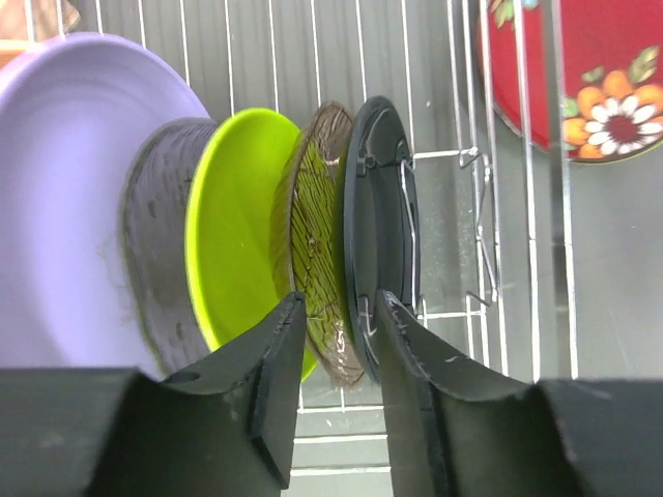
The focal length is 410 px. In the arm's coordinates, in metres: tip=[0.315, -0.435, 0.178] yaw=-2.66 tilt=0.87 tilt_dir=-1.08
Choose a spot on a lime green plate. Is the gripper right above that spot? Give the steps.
Lime green plate: pixel (233, 292)
Going straight down, the gripper lands at: (339, 299)
Gap right in the image: about -0.046 m
Gap up in the image: about 0.000 m
Image right, in the arm's axes = (cos(yaw), sin(yaw)) = (cos(-2.66), sin(-2.66)) = (-0.886, -0.463)
Image up, in the arm's axes = (-sin(yaw), cos(yaw)) = (0.463, -0.886)
Move = gap right * image right + gap up * image up = -0.046 * (-0.886, -0.463) + 0.000 * (0.463, -0.886) = (0.041, 0.021) m
New position = tip + move = (0.315, -0.435) + (0.041, 0.021) = (0.356, -0.414) m
Distance to move = sqrt(0.041^2 + 0.021^2) = 0.046 m
Lined up (within 0.02 m)? 0.046 >= 0.02, so no
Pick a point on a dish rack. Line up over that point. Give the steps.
Dish rack: pixel (498, 285)
Going straight down, the gripper lands at: (339, 299)
Gap right in the image: about 0.113 m
Gap up in the image: about -0.007 m (as if seen from straight overhead; perspective puts the point's pixel above the landing spot)
Image right, in the arm's axes = (cos(yaw), sin(yaw)) = (cos(-2.66), sin(-2.66)) = (-0.886, -0.463)
Image up, in the arm's axes = (-sin(yaw), cos(yaw)) = (0.463, -0.886)
Move = gap right * image right + gap up * image up = 0.113 * (-0.886, -0.463) + (-0.007) * (0.463, -0.886) = (-0.103, -0.046) m
New position = tip + move = (0.315, -0.435) + (-0.103, -0.046) = (0.212, -0.481) m
Distance to move = sqrt((-0.103)^2 + (-0.046)^2) = 0.113 m
Lined up to begin with (within 0.02 m)? 0.113 >= 0.02, so no
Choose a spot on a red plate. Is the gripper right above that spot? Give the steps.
Red plate: pixel (613, 38)
Going straight down, the gripper lands at: (339, 299)
Gap right in the image: about 0.182 m
Gap up in the image: about 0.161 m
Image right, in the arm's axes = (cos(yaw), sin(yaw)) = (cos(-2.66), sin(-2.66)) = (-0.886, -0.463)
Image up, in the arm's axes = (-sin(yaw), cos(yaw)) = (0.463, -0.886)
Move = gap right * image right + gap up * image up = 0.182 * (-0.886, -0.463) + 0.161 * (0.463, -0.886) = (-0.087, -0.227) m
New position = tip + move = (0.315, -0.435) + (-0.087, -0.227) = (0.228, -0.662) m
Distance to move = sqrt((-0.087)^2 + (-0.227)^2) = 0.243 m
Lined up (within 0.02 m)? 0.243 >= 0.02, so no
